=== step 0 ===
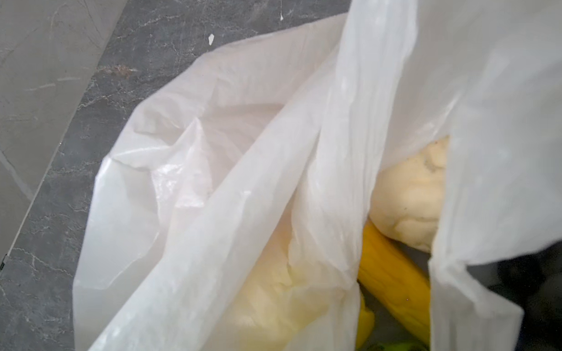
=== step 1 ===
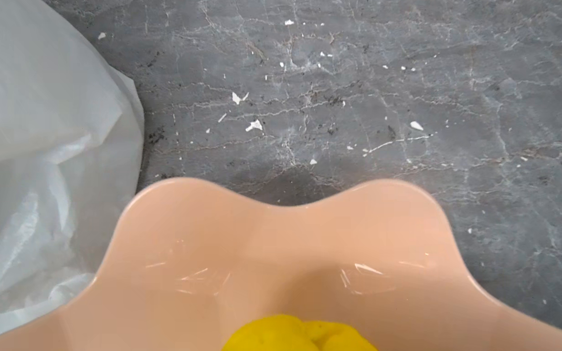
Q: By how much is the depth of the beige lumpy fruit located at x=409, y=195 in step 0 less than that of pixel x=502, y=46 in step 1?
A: 101 millimetres
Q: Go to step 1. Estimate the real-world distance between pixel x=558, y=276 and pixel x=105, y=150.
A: 266 millimetres
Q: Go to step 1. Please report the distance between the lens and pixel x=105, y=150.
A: 168 millimetres
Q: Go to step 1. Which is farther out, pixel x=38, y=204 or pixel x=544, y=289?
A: pixel x=544, y=289
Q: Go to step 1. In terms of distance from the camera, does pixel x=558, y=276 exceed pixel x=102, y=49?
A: nope
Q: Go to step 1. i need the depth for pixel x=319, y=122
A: 215 millimetres
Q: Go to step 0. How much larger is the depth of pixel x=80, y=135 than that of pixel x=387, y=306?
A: 208 millimetres
